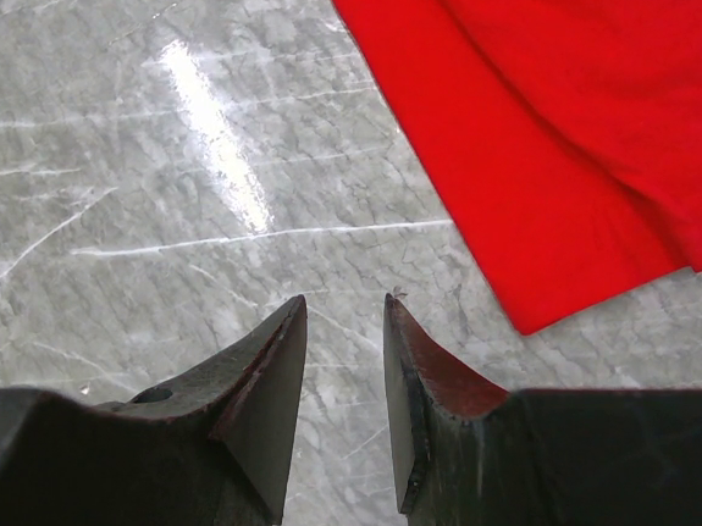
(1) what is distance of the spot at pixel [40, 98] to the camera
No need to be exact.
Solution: around 29 centimeters
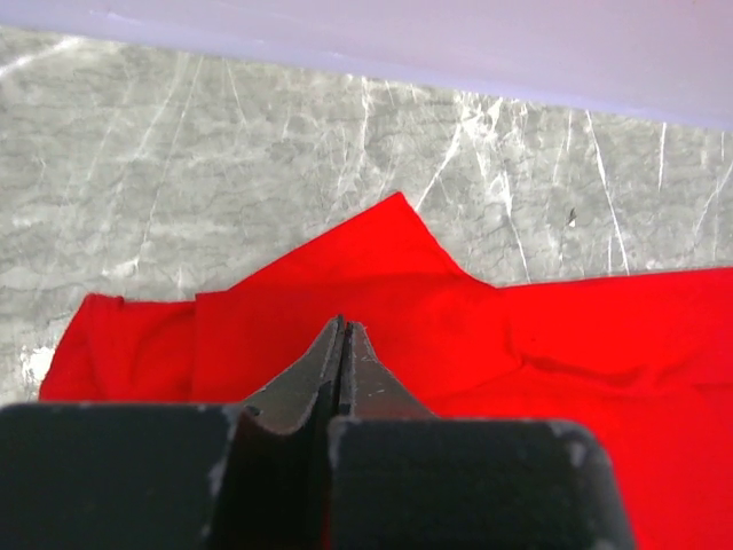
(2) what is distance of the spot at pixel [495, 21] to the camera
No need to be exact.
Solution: around 30 centimeters
